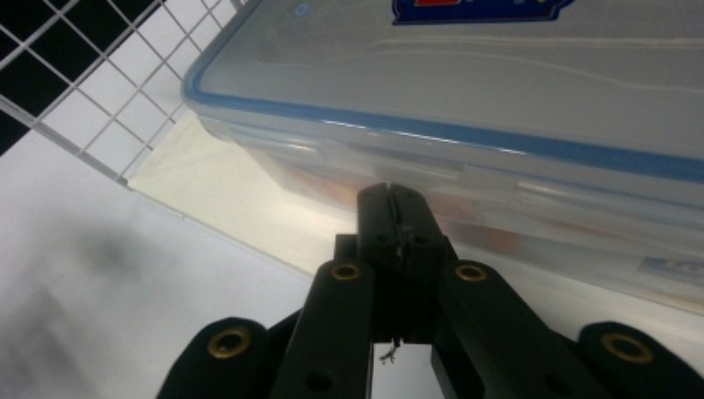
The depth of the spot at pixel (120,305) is 19.8 cm.
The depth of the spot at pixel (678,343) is 10.2 cm.
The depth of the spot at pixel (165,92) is 31.3 cm.
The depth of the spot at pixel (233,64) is 13.3 cm.
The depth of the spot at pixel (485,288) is 6.8 cm.
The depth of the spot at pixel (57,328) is 20.4 cm.
